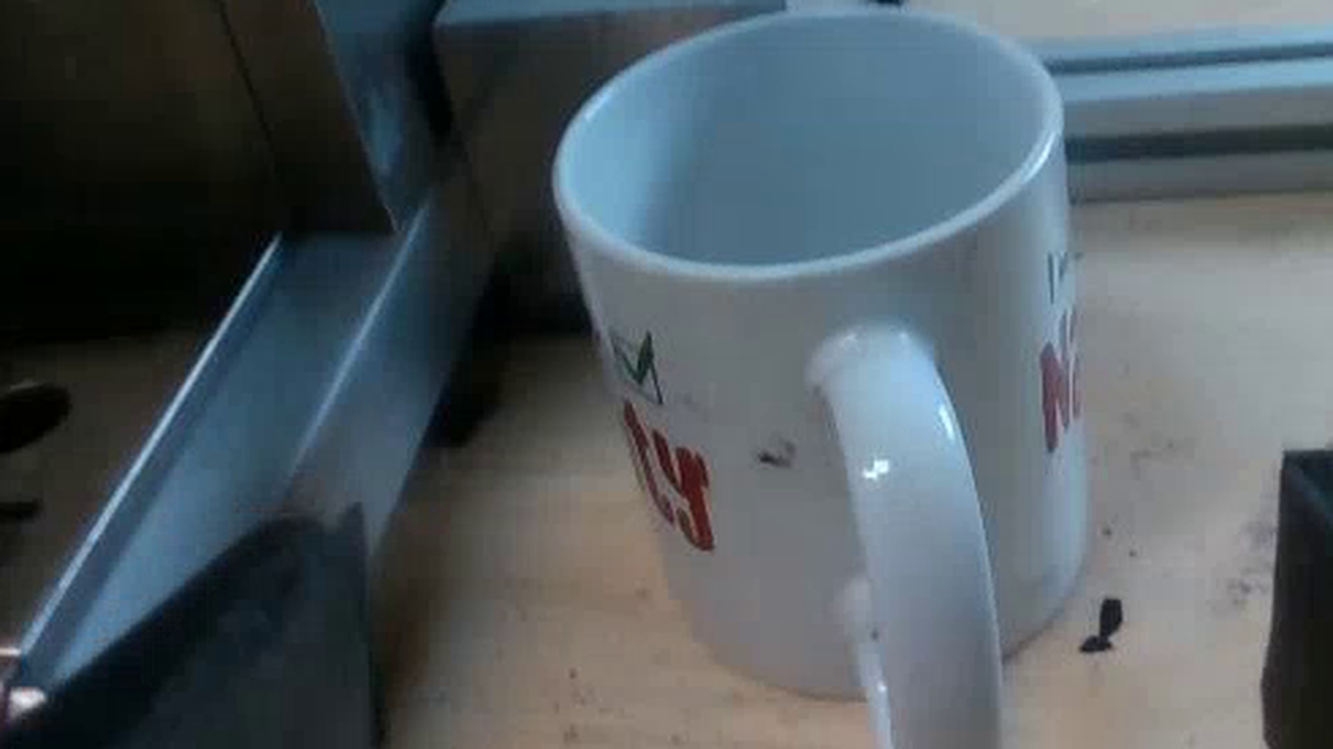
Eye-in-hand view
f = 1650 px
Input: Estimate the real-world distance between the handle at [918, 603] and the white ceramic mug at [810, 202]. (Unit: centimetres) Just the number.
Output: 11.3
Input: How far should the jaws open to grab the white ceramic mug in centimetres? Just the number.
Output: 7.6
Input: Give me a length estimate for the white ceramic mug. (Unit: centimetres) Just the number.
Output: 12.0
